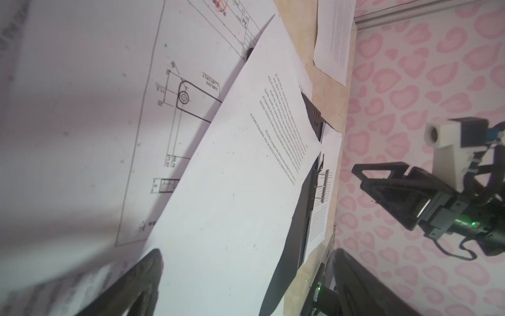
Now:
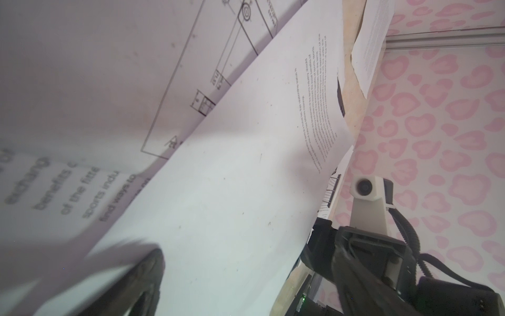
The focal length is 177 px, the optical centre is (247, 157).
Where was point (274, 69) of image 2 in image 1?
[225, 125]
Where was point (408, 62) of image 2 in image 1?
[382, 38]
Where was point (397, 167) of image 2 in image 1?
[389, 142]
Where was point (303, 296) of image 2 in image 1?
[318, 286]
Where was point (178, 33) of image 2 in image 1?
[125, 149]
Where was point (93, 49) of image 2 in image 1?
[58, 199]
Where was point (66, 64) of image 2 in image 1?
[40, 219]
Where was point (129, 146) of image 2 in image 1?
[104, 247]
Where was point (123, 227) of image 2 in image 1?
hidden
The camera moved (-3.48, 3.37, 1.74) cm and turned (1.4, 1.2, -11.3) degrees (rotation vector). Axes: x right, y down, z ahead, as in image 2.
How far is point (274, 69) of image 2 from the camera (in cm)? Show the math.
Match in image 1: (225, 125)
Lens distortion: small, but non-square pixels can throw off triangulation
Depth ≈ 12.4 cm
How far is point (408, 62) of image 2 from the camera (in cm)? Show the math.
Match in image 1: (382, 38)
Lens distortion: small, but non-square pixels can throw off triangulation
Depth ≈ 58.0 cm
